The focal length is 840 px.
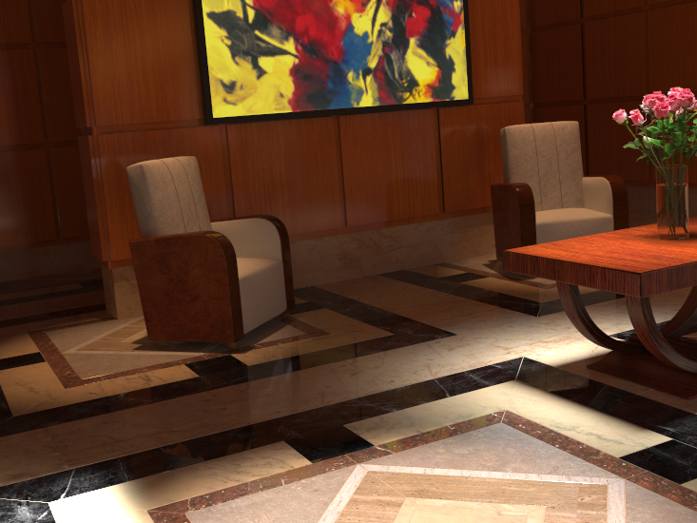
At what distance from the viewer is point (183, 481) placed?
107 inches

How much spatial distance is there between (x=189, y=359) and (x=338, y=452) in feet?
4.83

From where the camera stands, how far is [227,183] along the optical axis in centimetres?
532

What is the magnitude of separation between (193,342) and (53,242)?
306cm

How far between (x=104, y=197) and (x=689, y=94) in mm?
3292

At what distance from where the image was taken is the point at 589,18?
8232mm

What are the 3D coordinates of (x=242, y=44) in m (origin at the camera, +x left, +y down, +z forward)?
(0.66, -1.35, 5.17)

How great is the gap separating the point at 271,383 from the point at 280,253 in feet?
3.98

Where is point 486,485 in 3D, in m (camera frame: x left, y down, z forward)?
(-0.41, 0.67, 2.54)

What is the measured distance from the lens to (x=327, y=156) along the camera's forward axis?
221 inches

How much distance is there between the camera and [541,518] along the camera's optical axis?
2.32 m

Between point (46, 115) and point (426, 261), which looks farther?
point (46, 115)

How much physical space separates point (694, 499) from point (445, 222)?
3.92 m

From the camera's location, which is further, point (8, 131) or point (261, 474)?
point (8, 131)

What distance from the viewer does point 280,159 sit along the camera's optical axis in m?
5.45

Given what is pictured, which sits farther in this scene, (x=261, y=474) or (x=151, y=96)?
(x=151, y=96)

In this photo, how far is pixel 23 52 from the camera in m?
6.66

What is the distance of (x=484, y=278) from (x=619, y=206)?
3.21ft

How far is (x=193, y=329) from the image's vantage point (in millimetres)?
4282

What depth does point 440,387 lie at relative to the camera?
136 inches

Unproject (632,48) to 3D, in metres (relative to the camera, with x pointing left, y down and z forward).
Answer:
(-2.64, -1.97, 7.78)

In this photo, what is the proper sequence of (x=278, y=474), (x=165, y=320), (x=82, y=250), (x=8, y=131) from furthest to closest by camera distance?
1. (x=82, y=250)
2. (x=8, y=131)
3. (x=165, y=320)
4. (x=278, y=474)

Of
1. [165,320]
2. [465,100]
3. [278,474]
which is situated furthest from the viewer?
[465,100]
